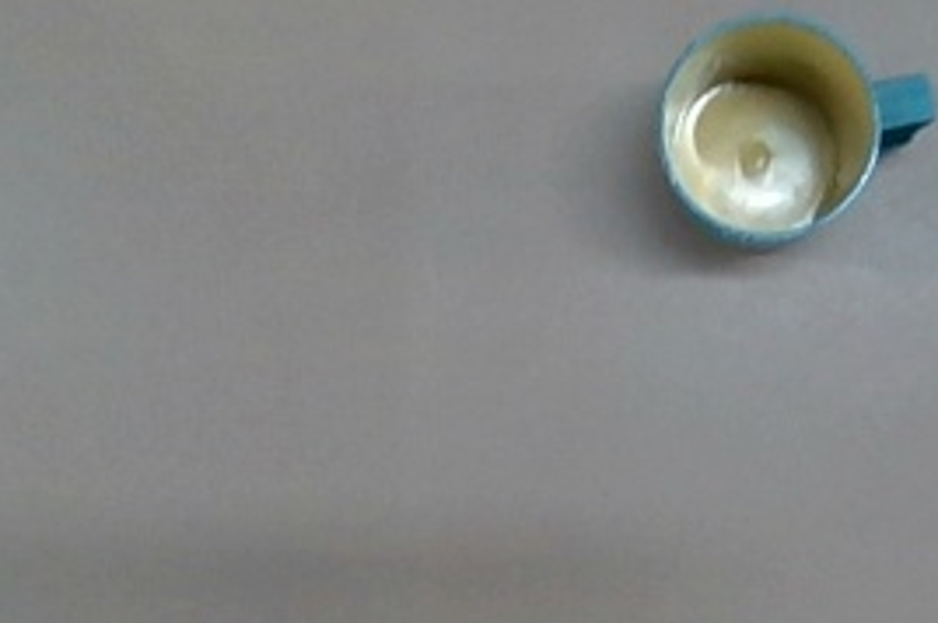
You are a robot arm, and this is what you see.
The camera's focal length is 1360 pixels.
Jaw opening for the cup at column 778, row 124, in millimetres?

About 89 mm across.

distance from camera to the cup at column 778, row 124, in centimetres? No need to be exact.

57 cm.

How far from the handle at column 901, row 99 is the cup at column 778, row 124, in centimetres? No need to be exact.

About 6 cm apart.

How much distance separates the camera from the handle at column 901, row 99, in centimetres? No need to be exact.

About 54 cm.

